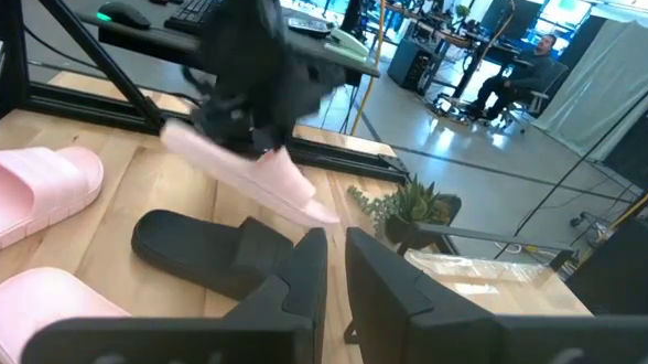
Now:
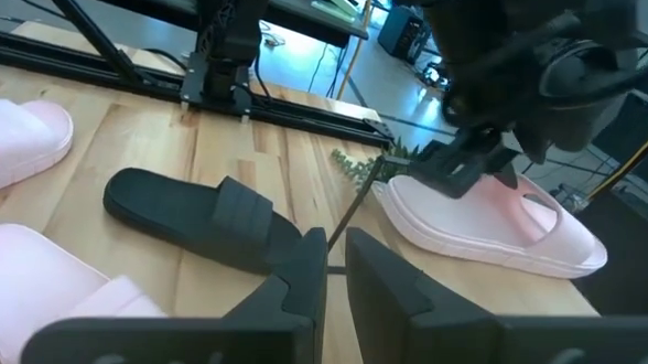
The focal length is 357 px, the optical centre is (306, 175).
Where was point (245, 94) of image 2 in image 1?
[262, 134]
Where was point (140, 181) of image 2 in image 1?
[166, 222]
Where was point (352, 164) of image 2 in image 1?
[368, 201]
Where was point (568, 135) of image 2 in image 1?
moved
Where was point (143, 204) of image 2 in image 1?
[169, 245]
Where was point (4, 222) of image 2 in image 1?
[40, 265]
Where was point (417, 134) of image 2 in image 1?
[431, 165]
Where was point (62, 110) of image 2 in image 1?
[93, 155]
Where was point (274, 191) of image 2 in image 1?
[294, 230]
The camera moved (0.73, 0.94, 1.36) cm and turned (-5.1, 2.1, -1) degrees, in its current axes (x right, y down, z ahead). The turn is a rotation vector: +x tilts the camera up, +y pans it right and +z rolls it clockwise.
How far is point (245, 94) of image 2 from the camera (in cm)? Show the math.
Match in image 1: (262, 134)
Lens distortion: small
With the camera's turn undone = (262, 134) rotated by (5.1, -2.1, 1) degrees = (249, 100)
Shift in y = 100 - 94 = 6 px, too small to triangulate
Estimated depth ~ 69.5 cm
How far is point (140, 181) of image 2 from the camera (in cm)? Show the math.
Match in image 1: (166, 222)
Lens distortion: small
With the camera's turn undone = (166, 222) rotated by (5.1, -2.1, 1) degrees = (151, 188)
Shift in x = 151 - 140 = 11 px
Pixels from centre = 151 - 306 = -155 px
Depth = (focal length * move right - pixels from centre * move ahead) / shift = (357 * 0.73 - (-155) * 1.36) / 11 = (260.61 - (-210.8)) / 11 = 471.41 / 11 = 42.9 cm
